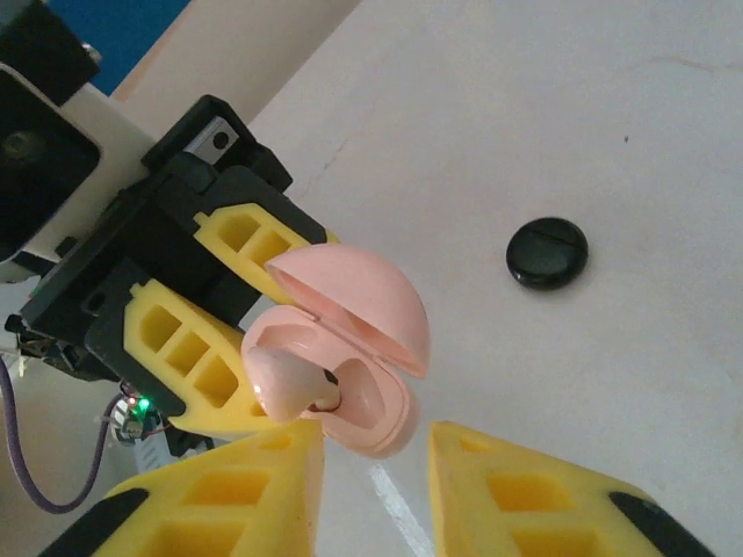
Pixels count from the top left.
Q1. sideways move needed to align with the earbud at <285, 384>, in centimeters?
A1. 1.8 centimeters left

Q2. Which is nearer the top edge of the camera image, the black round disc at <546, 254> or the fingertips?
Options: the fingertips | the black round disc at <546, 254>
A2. the black round disc at <546, 254>

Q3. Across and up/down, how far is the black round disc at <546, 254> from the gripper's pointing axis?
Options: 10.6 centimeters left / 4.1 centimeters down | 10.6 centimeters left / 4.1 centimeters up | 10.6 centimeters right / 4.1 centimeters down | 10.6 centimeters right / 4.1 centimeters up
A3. 10.6 centimeters right / 4.1 centimeters down

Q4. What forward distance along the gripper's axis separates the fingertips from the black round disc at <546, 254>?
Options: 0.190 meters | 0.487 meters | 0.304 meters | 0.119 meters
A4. 0.190 meters

